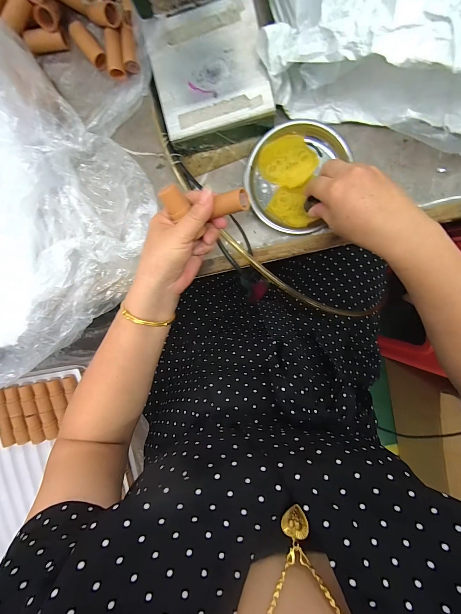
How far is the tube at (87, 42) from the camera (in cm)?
33.6
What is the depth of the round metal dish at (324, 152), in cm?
34.7
